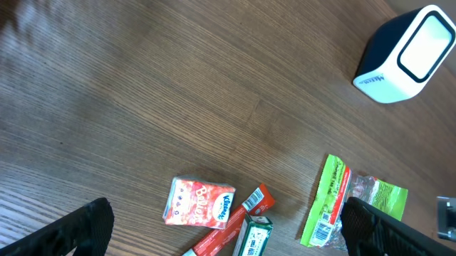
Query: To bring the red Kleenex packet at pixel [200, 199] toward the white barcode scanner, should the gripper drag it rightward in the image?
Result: yes
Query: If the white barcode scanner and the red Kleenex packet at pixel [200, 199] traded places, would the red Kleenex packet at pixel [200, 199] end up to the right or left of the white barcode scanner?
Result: right
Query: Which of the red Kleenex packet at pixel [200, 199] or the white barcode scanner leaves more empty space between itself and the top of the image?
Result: the red Kleenex packet
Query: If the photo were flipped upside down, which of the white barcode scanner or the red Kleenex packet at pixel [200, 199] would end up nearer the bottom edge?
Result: the white barcode scanner
